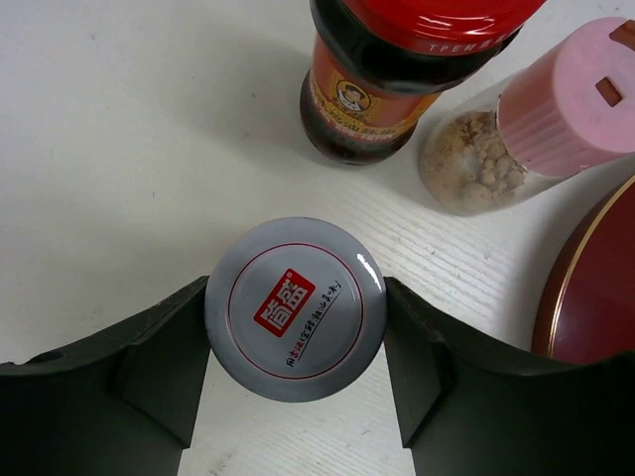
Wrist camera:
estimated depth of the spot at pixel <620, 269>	0.233 m
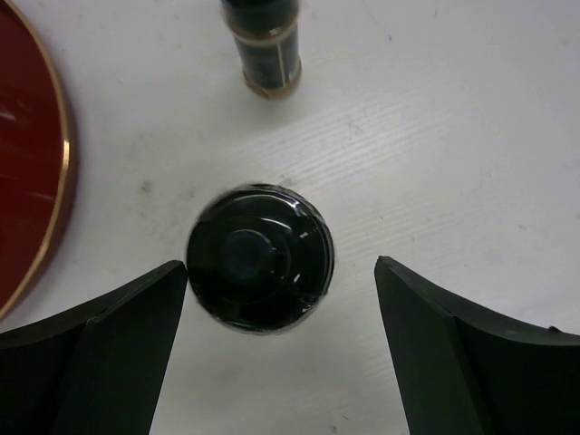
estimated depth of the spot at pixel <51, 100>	0.249 m
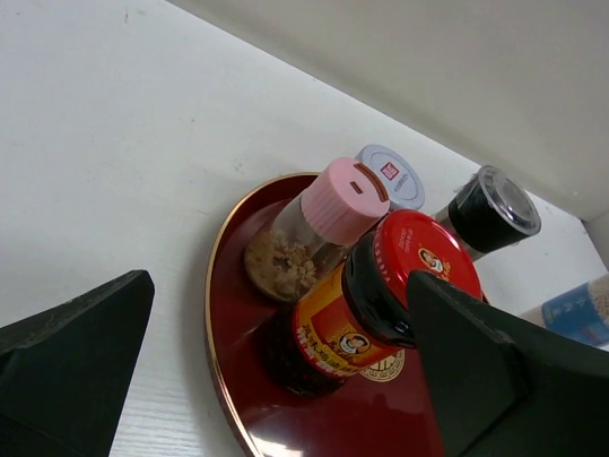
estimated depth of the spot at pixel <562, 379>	0.066 m
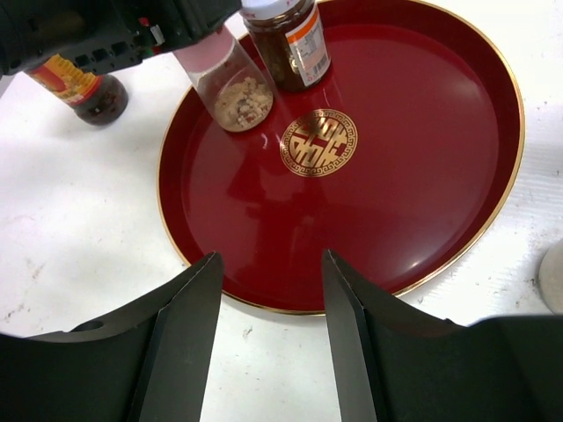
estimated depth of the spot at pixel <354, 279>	0.107 m
